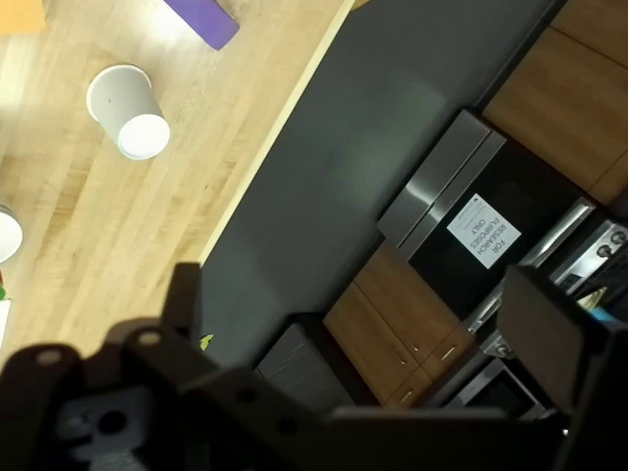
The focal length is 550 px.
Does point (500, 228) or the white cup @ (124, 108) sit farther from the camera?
point (500, 228)

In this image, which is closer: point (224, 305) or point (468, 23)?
point (468, 23)

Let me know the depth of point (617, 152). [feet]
7.1 ft

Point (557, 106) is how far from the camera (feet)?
7.8 ft

